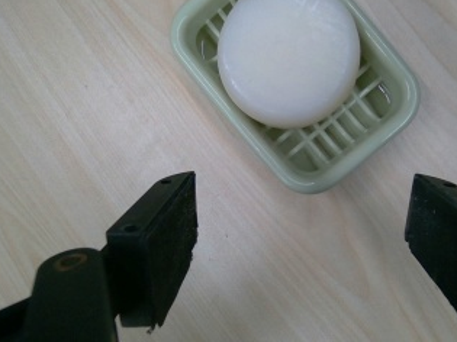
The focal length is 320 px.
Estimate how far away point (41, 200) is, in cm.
20.8
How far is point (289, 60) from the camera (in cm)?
13.6
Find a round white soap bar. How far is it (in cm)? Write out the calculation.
Position in the image: (289, 51)
Opposite edges: (218, 61), (359, 61)
Span in pixels = 359 − 218 = 141 px
Actual span ≈ 6.2 cm
Depth = focal length × actual span ÷ span in pixels = 320 × 6.2 ÷ 141 = 14.1 cm
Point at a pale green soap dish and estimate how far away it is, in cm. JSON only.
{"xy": [312, 154], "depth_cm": 17.4}
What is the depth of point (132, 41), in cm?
19.6
